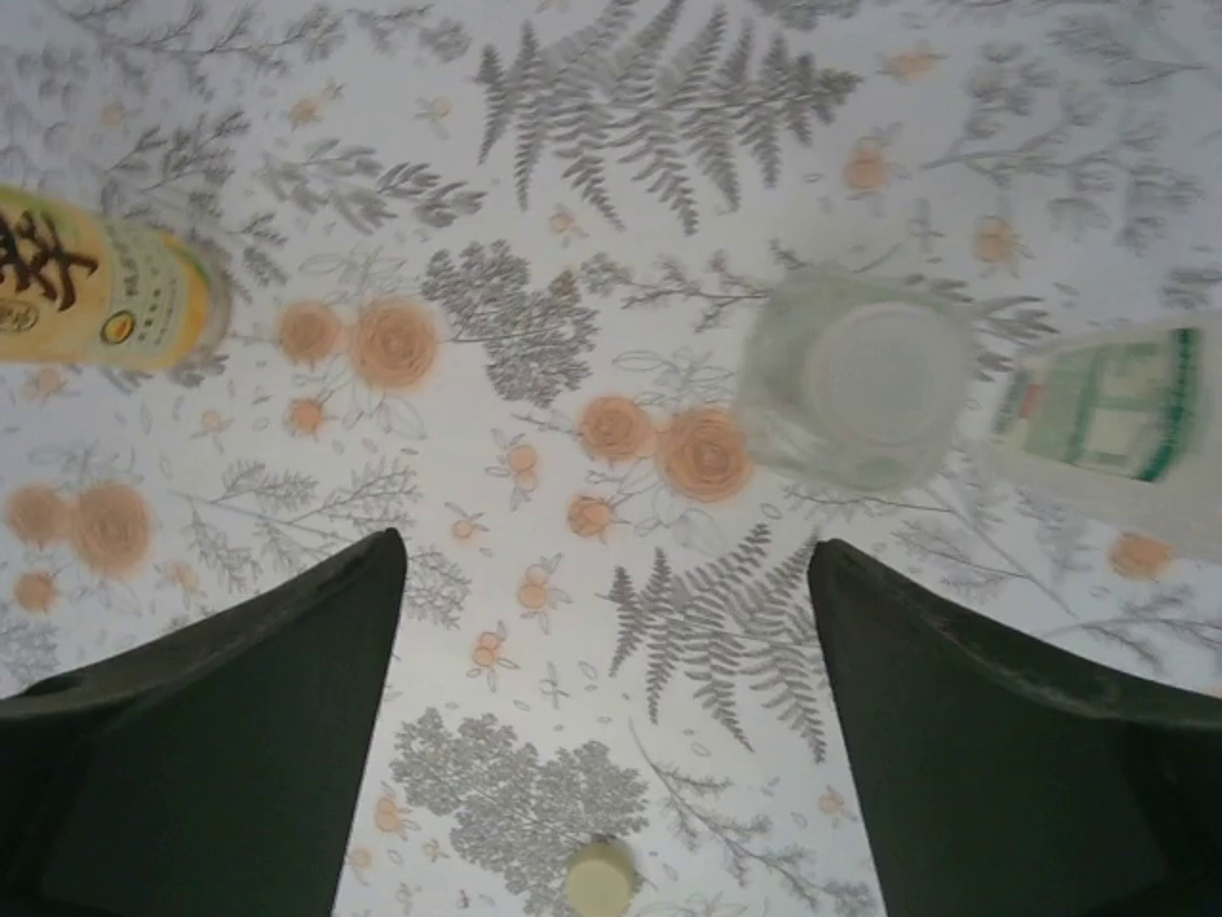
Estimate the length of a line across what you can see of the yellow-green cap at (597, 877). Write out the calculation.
Actual size: about 3.2 cm
Opposite edges: (566, 877), (638, 877)
Size in pixels = 638 - 566 = 72 px
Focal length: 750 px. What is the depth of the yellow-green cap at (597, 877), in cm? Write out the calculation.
Depth = focal length * actual size / size in pixels = 750 * 3.2 / 72 = 33.3 cm
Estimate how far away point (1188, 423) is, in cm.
18.1
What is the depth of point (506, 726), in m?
0.34
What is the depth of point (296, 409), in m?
0.34
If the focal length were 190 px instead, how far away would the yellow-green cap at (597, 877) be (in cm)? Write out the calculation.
Depth = focal length * actual size / size in pixels = 190 * 3.2 / 72 = 8.4 cm
